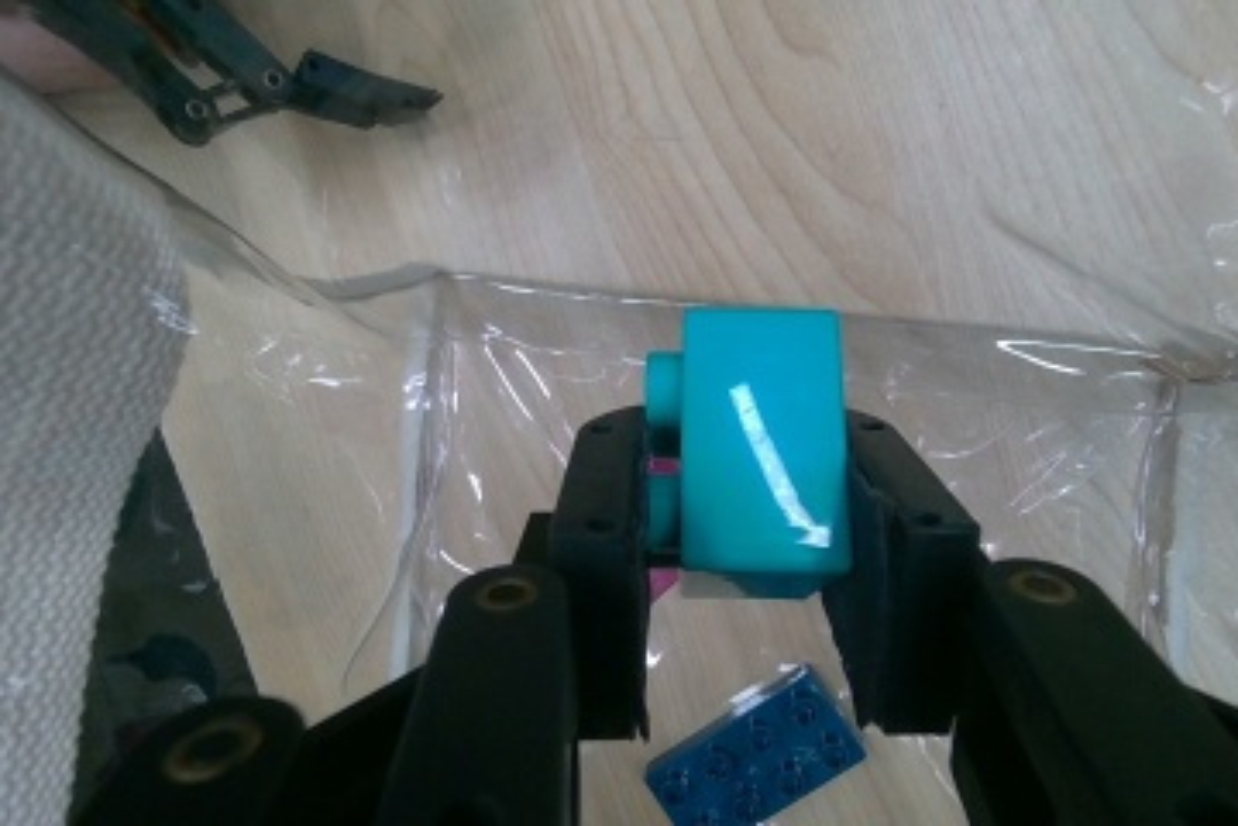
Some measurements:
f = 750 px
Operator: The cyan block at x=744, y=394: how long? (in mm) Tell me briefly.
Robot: 38 mm or so.
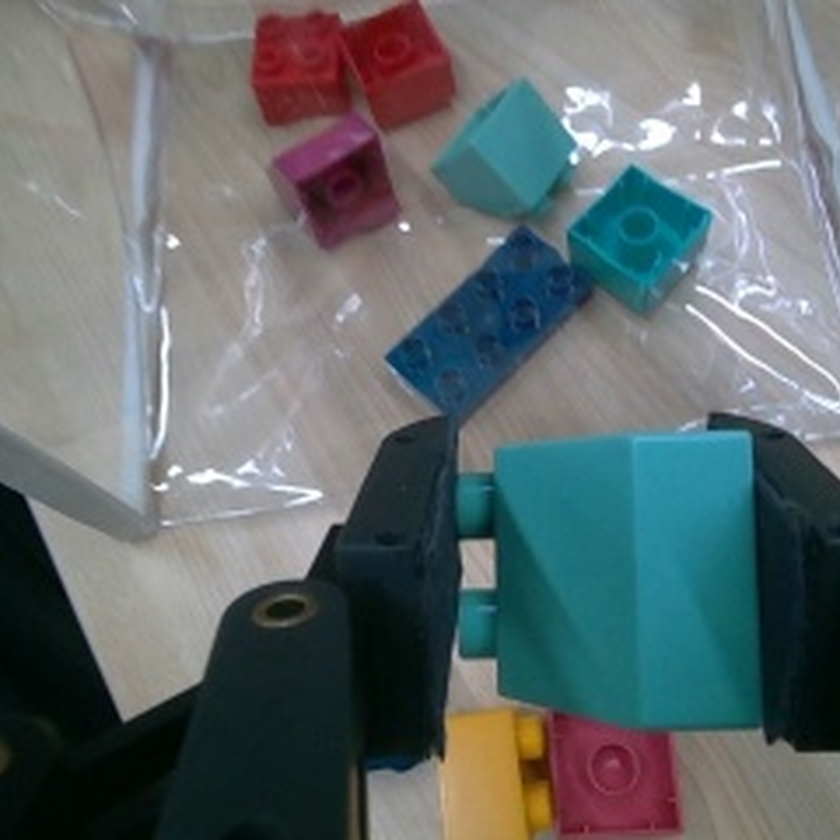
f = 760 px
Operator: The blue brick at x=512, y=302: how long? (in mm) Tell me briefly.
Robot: 62 mm or so.
